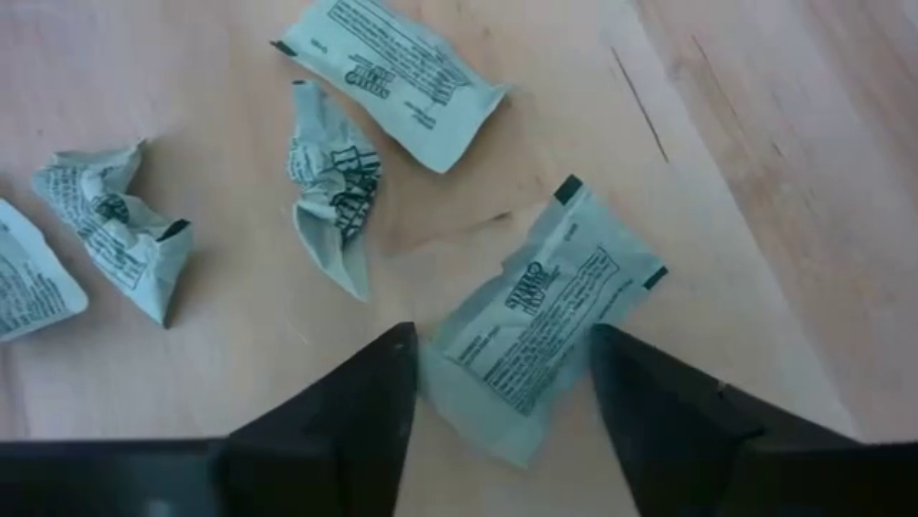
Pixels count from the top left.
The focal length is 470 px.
### to reach the packet @ (505, 354) the gripper should move how much each direction in its frame
0.0 in to the left / 0.0 in down / 0.2 in back

